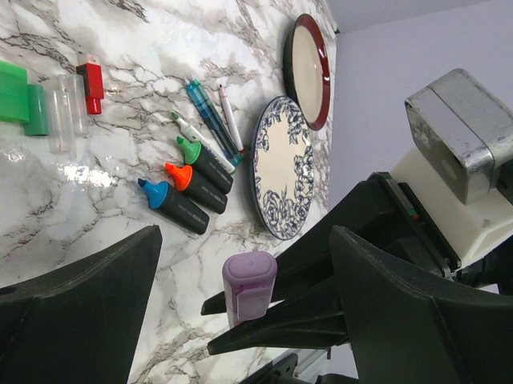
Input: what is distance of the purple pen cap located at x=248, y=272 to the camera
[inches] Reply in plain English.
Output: The purple pen cap located at x=248, y=272 has a depth from the camera of 5.2 in.
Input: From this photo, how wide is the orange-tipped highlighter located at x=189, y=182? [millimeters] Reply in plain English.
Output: From the image, the width of the orange-tipped highlighter located at x=189, y=182 is estimated at 25 mm.
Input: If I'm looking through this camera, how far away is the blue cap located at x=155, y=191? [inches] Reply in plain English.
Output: The blue cap located at x=155, y=191 lies at roughly 10.5 in from the camera.
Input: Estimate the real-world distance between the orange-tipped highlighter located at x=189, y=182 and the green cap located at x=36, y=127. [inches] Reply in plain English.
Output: Going straight from the orange-tipped highlighter located at x=189, y=182 to the green cap located at x=36, y=127 covers 5.2 in.
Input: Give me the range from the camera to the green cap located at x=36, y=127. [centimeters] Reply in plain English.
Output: In camera coordinates, the green cap located at x=36, y=127 has a depth of 18.9 cm.
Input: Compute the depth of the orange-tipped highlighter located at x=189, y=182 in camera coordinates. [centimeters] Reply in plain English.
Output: Seen from the camera, the orange-tipped highlighter located at x=189, y=182 lies at a depth of 29.9 cm.
